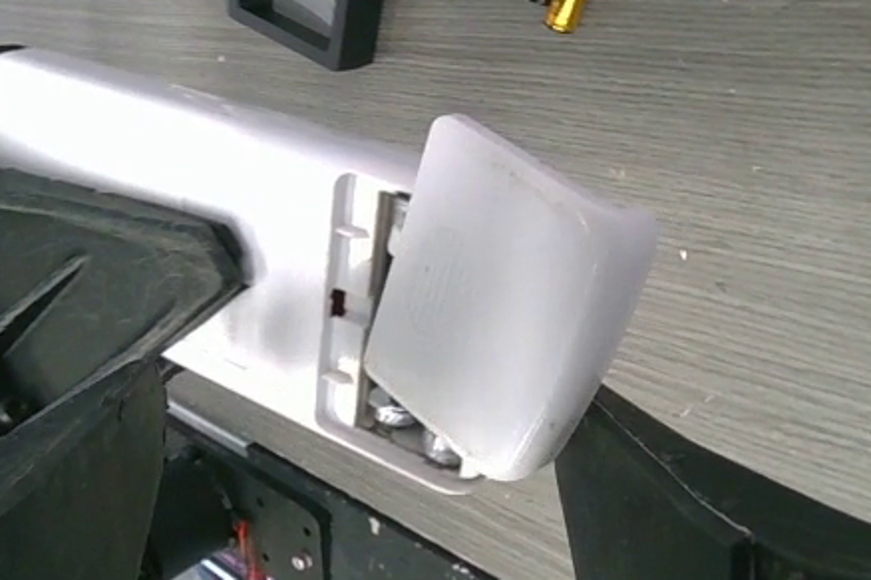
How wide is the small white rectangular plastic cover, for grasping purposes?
roughly 3.7 cm
